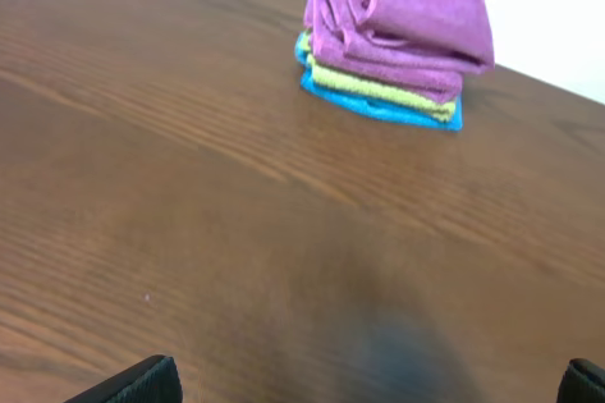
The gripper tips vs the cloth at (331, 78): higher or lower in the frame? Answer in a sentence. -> The gripper tips are lower in the frame.
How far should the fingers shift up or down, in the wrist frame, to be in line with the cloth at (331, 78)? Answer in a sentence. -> Shift 2.8 centimetres up to line up.
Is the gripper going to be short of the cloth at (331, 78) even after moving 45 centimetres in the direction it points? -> no
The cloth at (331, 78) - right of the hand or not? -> no
